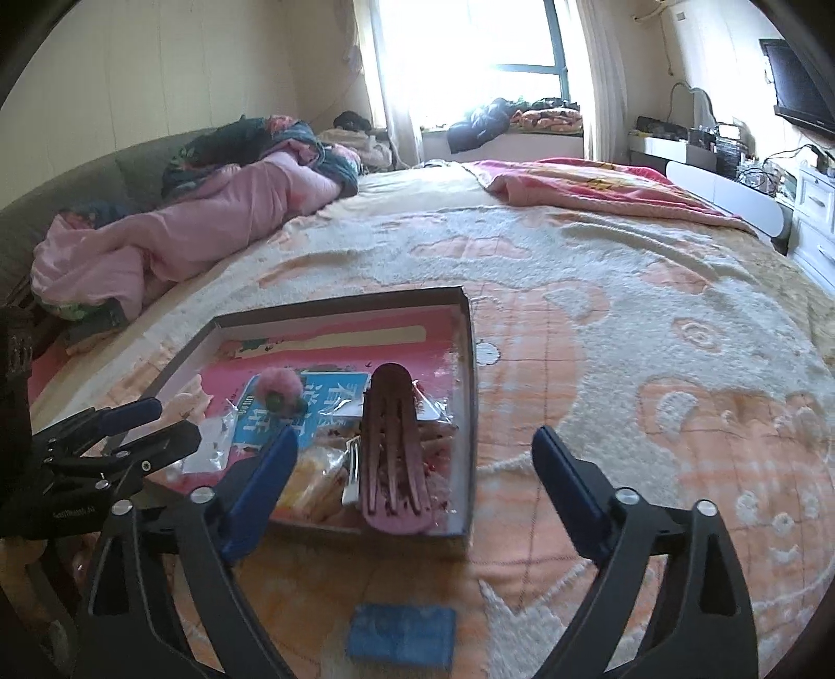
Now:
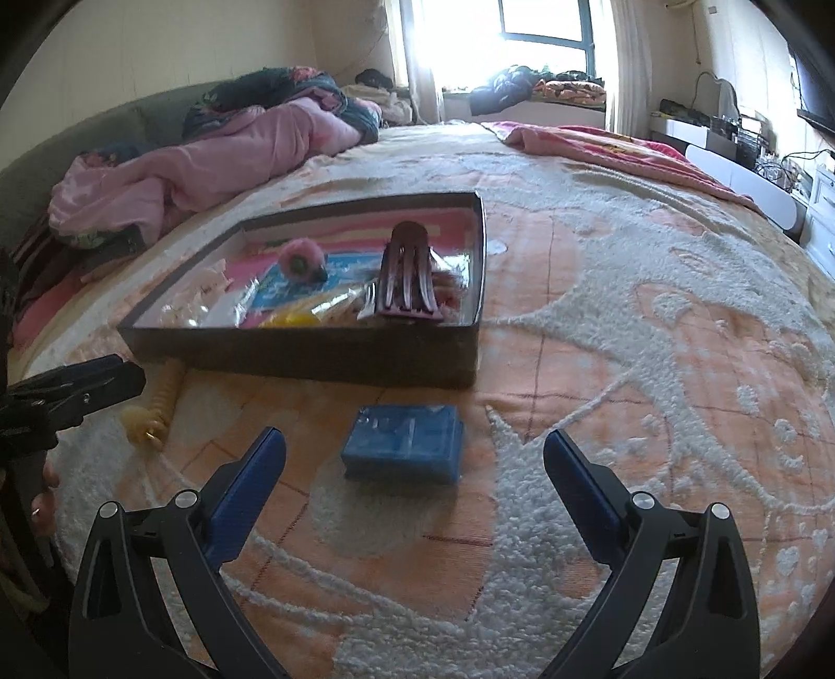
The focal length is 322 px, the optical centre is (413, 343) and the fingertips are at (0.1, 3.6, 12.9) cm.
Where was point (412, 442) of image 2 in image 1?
[408, 645]
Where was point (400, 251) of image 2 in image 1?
[383, 410]
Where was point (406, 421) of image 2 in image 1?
[401, 624]
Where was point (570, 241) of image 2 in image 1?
[567, 333]
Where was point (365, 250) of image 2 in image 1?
[346, 366]
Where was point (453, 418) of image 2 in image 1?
[445, 620]
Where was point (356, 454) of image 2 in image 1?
[358, 654]
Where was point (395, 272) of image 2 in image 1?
[378, 442]
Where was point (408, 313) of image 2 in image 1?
[395, 519]
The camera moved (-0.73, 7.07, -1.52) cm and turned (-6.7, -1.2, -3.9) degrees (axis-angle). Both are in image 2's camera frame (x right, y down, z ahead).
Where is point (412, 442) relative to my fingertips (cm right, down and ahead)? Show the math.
In image 1: (408, 645)
Lens distortion: too large to triangulate
Estimated depth ≈ 11.1 cm
Right of the camera = (x - centre x) · depth / focal length = (412 - 413) · 11.1 / 322 = 0.0 cm
Down from the camera = (y - centre y) · depth / focal length = (442 - 343) · 11.1 / 322 = 3.4 cm
From the fingertips = (right, down, depth) - fingertips = (0.0, 3.4, 11.1) - (0.1, 3.6, 12.9) = (-0.1, -0.2, -1.8) cm
If I closed now, would that point be between the fingertips? yes
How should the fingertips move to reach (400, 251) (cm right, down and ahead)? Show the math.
In image 1: (383, 410)
Lens distortion: small
With the camera's turn undone = (383, 410) rotated by (6.7, 1.2, 3.9) degrees = (387, 370)
Shift in y = 370 - 251 = 119 px
Pixels from centre = 370 - 343 = 27 px
Depth = (focal length · move down - pixels from centre · move ahead) / shift = (322 · 7.07 - 27 · (-1.52)) / 119 = (2276.54 - (-41.04)) / 119 = 2317.58 / 119 = 19.5 cm
Right of the camera ≈ -0.8 cm
Down from the camera ≈ -5.8 cm
From the fingertips = (right, down, depth) - fingertips = (-0.8, -5.8, 19.5) - (0.1, 3.6, 12.9) = (-0.9, -9.4, 6.6) cm
If I closed now, would that point be between the fingertips? no
